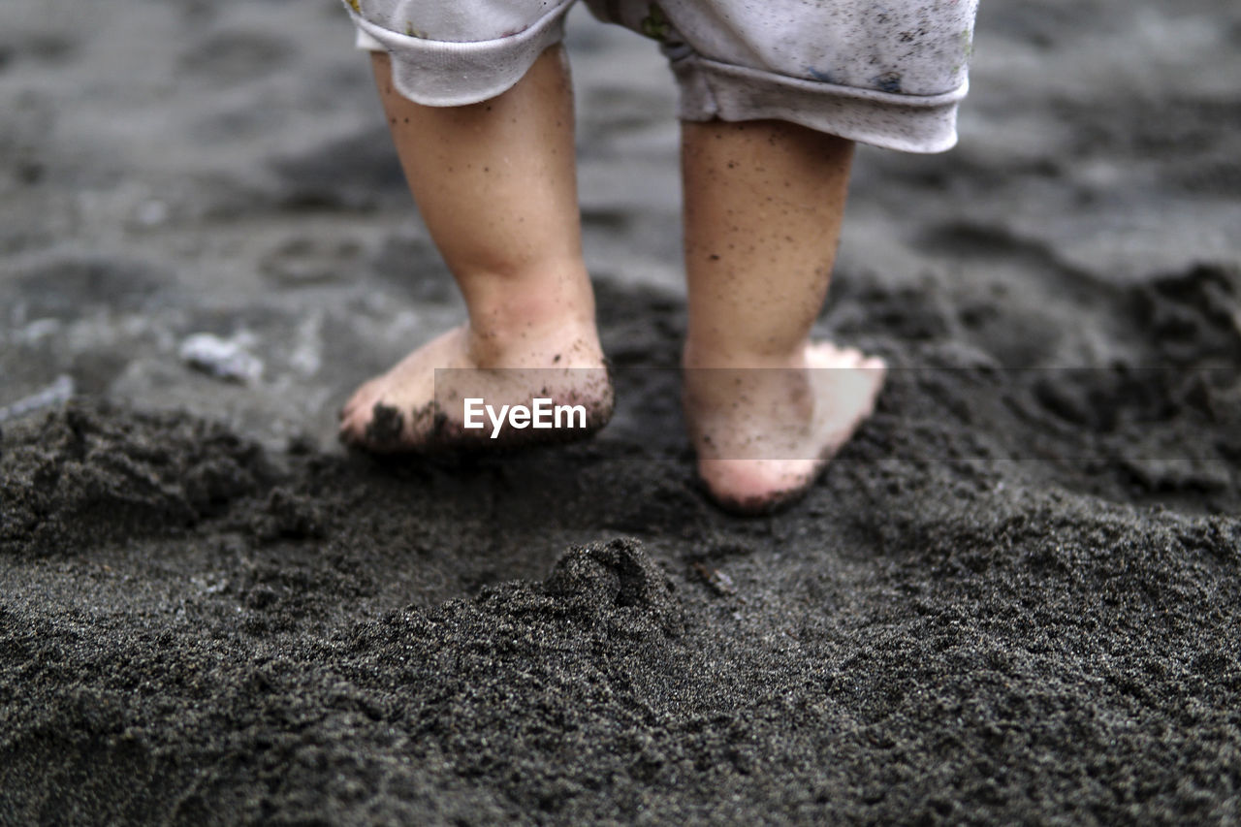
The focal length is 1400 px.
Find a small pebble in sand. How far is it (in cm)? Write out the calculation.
Position in the image: (221, 358)
Opposite edges: (181, 344), (262, 371)
Size in the image = sqrt((262 - 181)**2 + (371 - 344)**2) = 85 px
Real size ~ 4.2 cm
Distance = focal length * real size / size in the image = 1400 * 4.2 / 85 = 69.2 cm
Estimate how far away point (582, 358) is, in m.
0.568
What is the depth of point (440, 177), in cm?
54.0
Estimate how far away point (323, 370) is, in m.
0.694
